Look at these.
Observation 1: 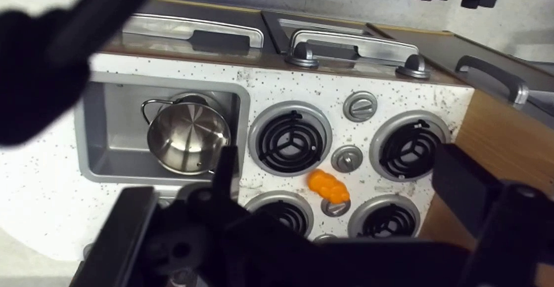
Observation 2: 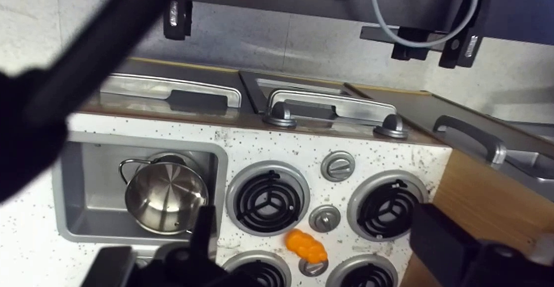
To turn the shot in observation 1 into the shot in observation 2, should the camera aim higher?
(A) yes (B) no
A
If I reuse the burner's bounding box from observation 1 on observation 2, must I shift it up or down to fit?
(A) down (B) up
A
